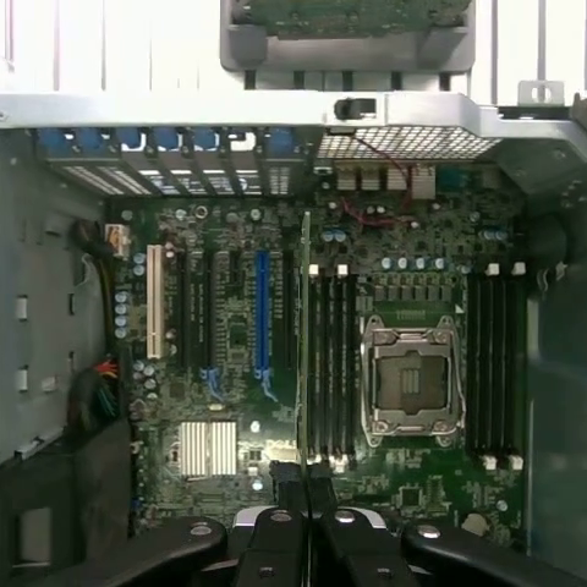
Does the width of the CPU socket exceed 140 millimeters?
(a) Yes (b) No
(b) No
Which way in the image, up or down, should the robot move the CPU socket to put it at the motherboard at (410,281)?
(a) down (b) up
(b) up
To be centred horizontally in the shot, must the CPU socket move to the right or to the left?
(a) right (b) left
(b) left
